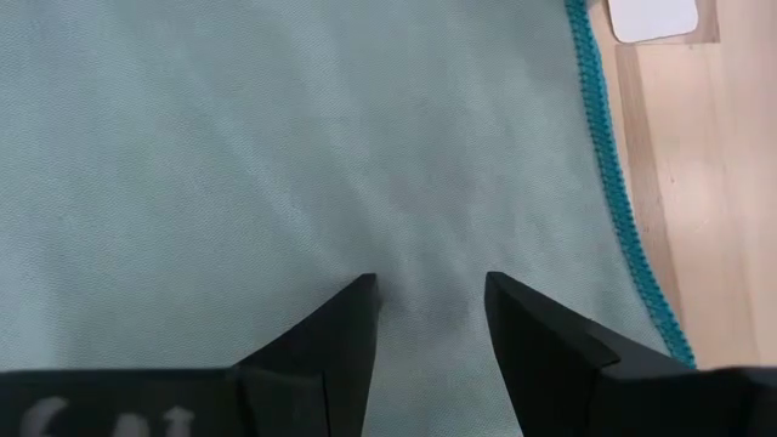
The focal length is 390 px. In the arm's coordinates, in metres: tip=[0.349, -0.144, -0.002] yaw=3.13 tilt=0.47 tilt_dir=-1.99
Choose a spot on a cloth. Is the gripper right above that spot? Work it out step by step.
Cloth: at (424, 291)
Where the gripper would land: (425, 290)
Offset right in the image ≈ 0.000 m
Offset up in the image ≈ 0.000 m
Image right, in the arm's axes = (cos(yaw), sin(yaw)) = (cos(3.13), sin(3.13)) = (-1.000, 0.012)
Image up, in the arm's axes = (-sin(yaw), cos(yaw)) = (-0.012, -1.000)
Move = offset right × image right + offset up × image up = 0.000 × (-1.000, 0.012) + 0.000 × (-0.012, -1.000) = (0.000, 0.000) m
Target = tip + move = (0.349, -0.144) + (0.000, 0.000) = (0.349, -0.144) m
Distance to move = √(0.000² + 0.000²) = 0.000 m
Lined up (within 0.02 m)? 0.000 < 0.02, so yes
